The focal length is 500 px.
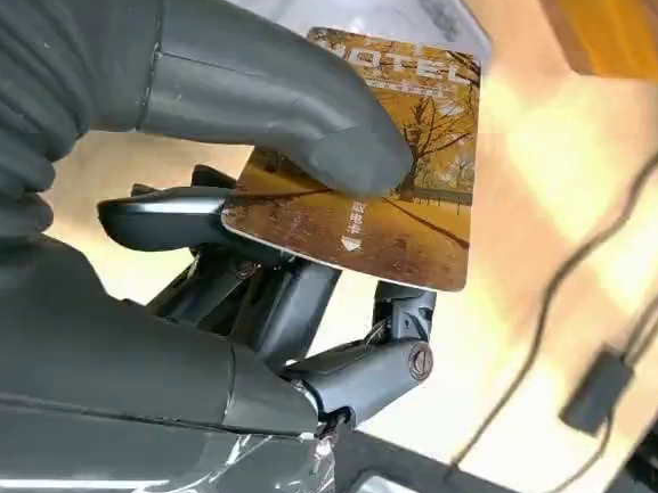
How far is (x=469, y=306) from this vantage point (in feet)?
0.91

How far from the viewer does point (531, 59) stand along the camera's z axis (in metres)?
0.23

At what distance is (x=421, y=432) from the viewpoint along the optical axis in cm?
30.0

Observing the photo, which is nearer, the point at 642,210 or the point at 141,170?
the point at 141,170

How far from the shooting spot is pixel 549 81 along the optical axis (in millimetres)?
241

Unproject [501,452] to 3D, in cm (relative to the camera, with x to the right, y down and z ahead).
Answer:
(12.7, 15.2, 35.0)

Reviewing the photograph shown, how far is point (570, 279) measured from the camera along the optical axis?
307 millimetres

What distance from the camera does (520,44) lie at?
0.23 m

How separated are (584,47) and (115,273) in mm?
228

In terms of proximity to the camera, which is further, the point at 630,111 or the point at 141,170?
the point at 630,111

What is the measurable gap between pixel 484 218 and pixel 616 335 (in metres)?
0.20

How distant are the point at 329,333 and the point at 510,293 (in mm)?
122

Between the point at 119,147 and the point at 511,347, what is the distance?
0.25 m

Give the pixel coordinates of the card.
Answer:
[394, 198]

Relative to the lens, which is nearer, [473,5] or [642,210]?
[473,5]

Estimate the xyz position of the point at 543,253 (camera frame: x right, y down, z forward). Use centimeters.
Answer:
(13.0, 0.4, 28.6)

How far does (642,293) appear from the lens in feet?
1.16

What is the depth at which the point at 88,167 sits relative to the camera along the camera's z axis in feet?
0.60
